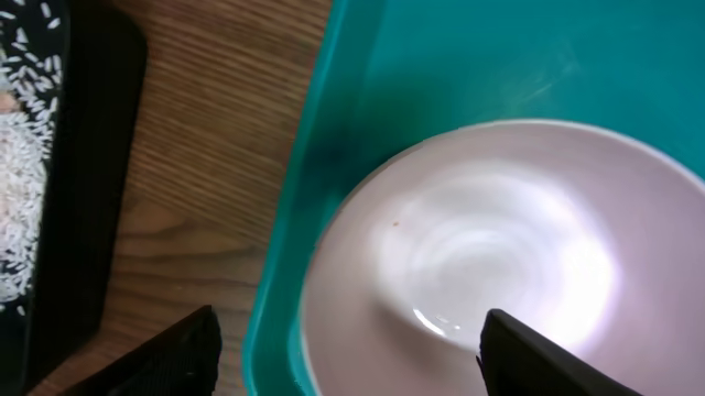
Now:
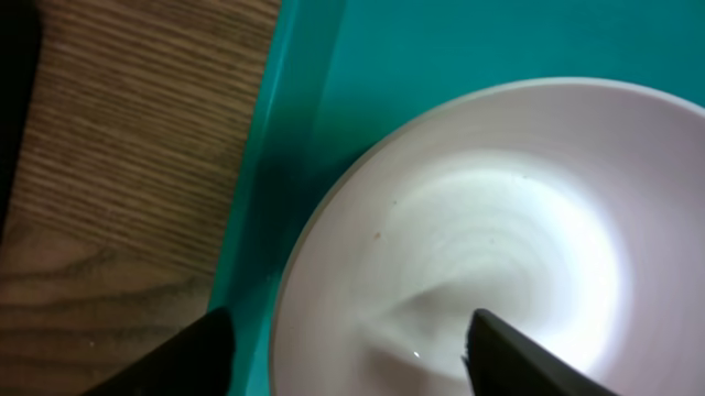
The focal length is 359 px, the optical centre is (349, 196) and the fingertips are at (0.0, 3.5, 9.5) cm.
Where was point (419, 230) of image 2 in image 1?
[430, 222]
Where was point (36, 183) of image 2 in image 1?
[143, 167]
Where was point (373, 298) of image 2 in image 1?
[387, 271]
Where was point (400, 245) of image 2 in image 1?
[414, 233]
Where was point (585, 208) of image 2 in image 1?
[580, 212]
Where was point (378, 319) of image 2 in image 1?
[389, 284]
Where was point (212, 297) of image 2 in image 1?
[265, 263]
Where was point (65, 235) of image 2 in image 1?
[162, 207]
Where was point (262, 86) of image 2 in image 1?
[309, 91]
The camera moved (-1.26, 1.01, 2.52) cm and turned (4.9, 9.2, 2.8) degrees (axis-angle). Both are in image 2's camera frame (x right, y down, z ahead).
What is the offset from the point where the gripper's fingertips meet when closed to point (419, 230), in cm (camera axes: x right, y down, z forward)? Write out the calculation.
Match in image 1: (430, 222)
Lens distortion: small
Corrected for the turn = (430, 222) rotated by (-4.9, -9.2, -2.8) degrees = (373, 250)
Parallax in x = 373 - 419 = -46 px
Pixels from centre = 373 - 349 = 24 px
Depth = (focal length * move right - pixels from centre * move ahead) / parallax = (359 * (-1.26) - 24 * 2.52) / (-46) = (-452.34 - 60.48) / (-46) = -512.82 / (-46) = 11.1 cm
Right of the camera = (x - centre x) * depth / focal length = (419 - 349) * 11.1 / 359 = 2.2 cm
Down from the camera = (y - centre y) * depth / focal length = (230 - 196) * 11.1 / 359 = 1.1 cm
From the fingertips = (right, down, depth) - fingertips = (2.2, 1.1, 11.1) - (0.0, 3.5, 9.5) = (2.2, -2.4, 1.6) cm
Between the fingers? no
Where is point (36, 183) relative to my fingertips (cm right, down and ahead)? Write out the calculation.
Match in image 1: (143, 167)
Lens distortion: small
Corrected for the turn = (143, 167) rotated by (-4.9, -9.2, -2.8) degrees = (58, 209)
Parallax in y = 209 - 183 = 26 px
Pixels from centre = 209 - 196 = 13 px
Depth = (focal length * move down - pixels from centre * move ahead) / parallax = (359 * 1.01 - 13 * 2.52) / 26 = (362.59 - 32.76) / 26 = 329.83 / 26 = 12.7 cm
Right of the camera = (x - centre x) * depth / focal length = (36 - 349) * 12.7 / 359 = -11.1 cm
Down from the camera = (y - centre y) * depth / focal length = (183 - 196) * 12.7 / 359 = -0.5 cm
From the fingertips = (right, down, depth) - fingertips = (-11.1, -0.5, 12.7) - (0.0, 3.5, 9.5) = (-11.1, -4.0, 3.2) cm
Between the fingers? no
